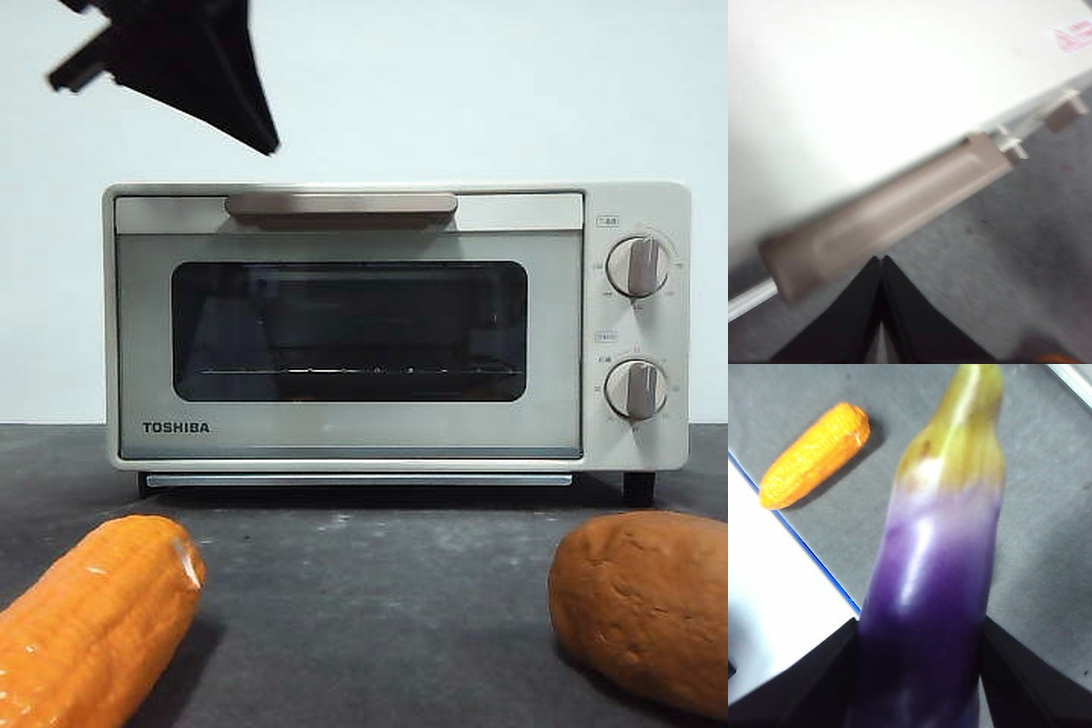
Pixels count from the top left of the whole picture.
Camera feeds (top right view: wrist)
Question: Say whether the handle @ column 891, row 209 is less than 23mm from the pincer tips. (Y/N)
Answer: N

